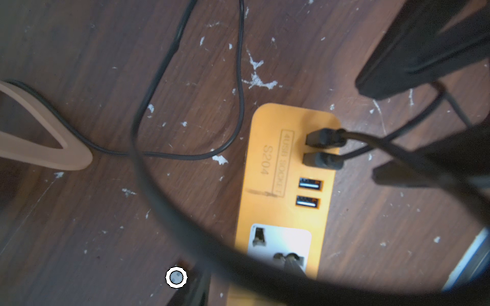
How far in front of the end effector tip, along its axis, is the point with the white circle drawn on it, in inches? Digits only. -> 0.6
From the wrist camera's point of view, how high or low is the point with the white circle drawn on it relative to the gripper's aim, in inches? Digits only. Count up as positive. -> -1.7
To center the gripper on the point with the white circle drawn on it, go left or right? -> left
